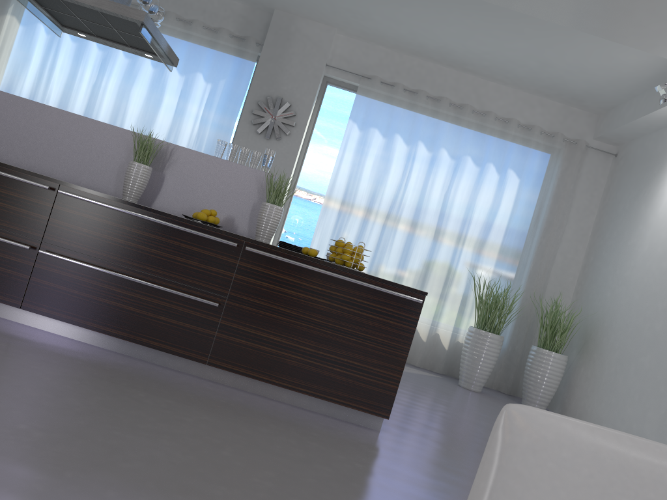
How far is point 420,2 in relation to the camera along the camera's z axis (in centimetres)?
553

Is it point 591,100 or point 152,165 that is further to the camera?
point 591,100

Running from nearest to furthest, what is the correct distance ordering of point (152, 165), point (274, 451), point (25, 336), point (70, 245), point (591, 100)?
1. point (274, 451)
2. point (25, 336)
3. point (70, 245)
4. point (152, 165)
5. point (591, 100)

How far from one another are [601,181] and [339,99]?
3.29 m

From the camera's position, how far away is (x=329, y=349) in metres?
3.30

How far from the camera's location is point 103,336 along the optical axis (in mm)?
3331

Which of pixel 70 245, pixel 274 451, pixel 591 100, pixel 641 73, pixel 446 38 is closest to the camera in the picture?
pixel 274 451

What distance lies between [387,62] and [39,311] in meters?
5.00

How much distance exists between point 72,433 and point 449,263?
17.2 ft

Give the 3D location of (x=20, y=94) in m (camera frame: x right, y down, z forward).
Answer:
(-3.64, -1.81, 6.71)

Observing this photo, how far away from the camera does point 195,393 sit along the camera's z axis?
2.99 m

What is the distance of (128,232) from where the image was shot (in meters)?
3.29

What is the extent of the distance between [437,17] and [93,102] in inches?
157

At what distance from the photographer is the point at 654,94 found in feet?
18.8

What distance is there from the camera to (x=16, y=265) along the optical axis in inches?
129

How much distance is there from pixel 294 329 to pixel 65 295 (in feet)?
4.29

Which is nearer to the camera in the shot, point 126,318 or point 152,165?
point 126,318

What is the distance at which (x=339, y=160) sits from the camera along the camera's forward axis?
6.78 m

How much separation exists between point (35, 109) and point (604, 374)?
5.42 metres

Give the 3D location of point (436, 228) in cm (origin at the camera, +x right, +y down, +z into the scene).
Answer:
(120, -25, 674)

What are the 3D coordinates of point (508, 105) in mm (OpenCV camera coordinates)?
(2088, -1723, 6898)

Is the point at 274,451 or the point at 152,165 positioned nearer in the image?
the point at 274,451

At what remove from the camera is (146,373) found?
10.1 ft
